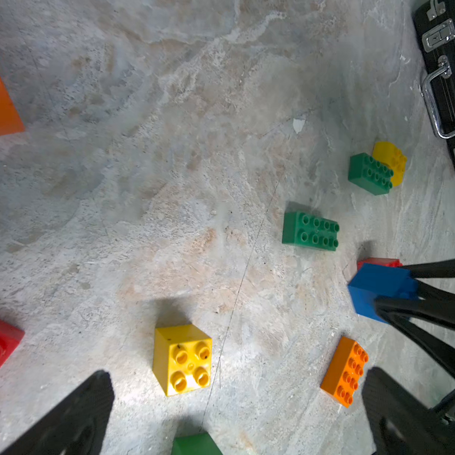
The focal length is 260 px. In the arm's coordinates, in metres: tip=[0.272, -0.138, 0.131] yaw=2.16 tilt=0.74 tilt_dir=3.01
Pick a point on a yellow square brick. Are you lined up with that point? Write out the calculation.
Yellow square brick: at (183, 358)
Spot straight below the gripper: (157, 309)
Error right in the image ≈ 0.008 m
Error up in the image ≈ -0.024 m
Image right, in the arm's axes = (cos(yaw), sin(yaw)) = (cos(2.16), sin(2.16)) = (-0.556, 0.831)
Image up, in the arm's axes = (-sin(yaw), cos(yaw)) = (-0.831, -0.556)
Move = error right × image right + error up × image up = 0.008 × (-0.556, 0.831) + (-0.024) × (-0.831, -0.556) = (0.015, 0.020) m
Target = tip + move = (0.272, -0.138) + (0.015, 0.020) = (0.287, -0.118) m
Distance to move = √(0.015² + 0.020²) = 0.025 m
Lined up (within 0.02 m)? 0.025 ≥ 0.02, so no
